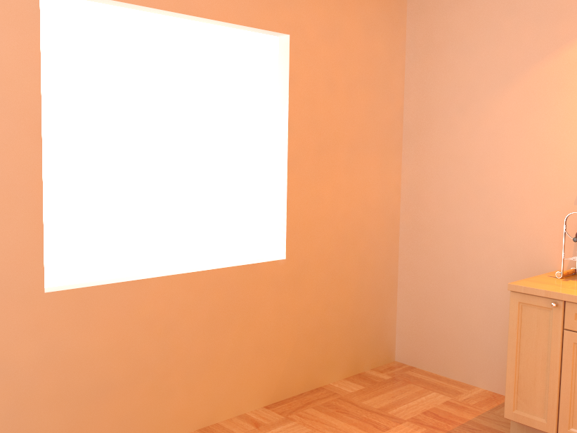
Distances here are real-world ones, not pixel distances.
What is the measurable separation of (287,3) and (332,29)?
404 millimetres

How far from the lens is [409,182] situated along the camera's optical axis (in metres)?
4.53

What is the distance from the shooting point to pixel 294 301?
12.9 ft

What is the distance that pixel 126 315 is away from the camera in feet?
10.3

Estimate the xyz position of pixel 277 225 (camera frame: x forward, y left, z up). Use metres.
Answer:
(3.89, 0.07, -0.06)

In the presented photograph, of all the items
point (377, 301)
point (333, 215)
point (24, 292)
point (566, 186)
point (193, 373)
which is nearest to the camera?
point (24, 292)

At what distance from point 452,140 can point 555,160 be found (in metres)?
0.73

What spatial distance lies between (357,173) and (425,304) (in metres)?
1.09

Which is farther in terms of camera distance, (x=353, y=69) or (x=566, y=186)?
(x=353, y=69)

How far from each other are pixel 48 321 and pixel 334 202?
6.42ft

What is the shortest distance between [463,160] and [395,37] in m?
1.01

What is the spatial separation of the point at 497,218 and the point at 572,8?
1.34 metres

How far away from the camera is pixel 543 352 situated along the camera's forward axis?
324cm

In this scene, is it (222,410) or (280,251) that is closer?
(222,410)

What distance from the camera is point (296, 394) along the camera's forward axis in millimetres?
4028

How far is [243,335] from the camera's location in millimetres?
3679

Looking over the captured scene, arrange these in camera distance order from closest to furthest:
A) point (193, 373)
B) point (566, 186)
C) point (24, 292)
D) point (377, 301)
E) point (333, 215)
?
point (24, 292)
point (193, 373)
point (566, 186)
point (333, 215)
point (377, 301)

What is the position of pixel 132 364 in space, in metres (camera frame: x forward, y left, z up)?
(3.20, 0.79, -0.75)

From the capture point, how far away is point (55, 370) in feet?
9.58

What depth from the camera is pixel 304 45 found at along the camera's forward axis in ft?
12.5

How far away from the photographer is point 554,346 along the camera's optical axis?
126 inches

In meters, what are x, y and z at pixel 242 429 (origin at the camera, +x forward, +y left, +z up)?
(3.52, 0.26, -1.20)

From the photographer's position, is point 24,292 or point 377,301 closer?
point 24,292
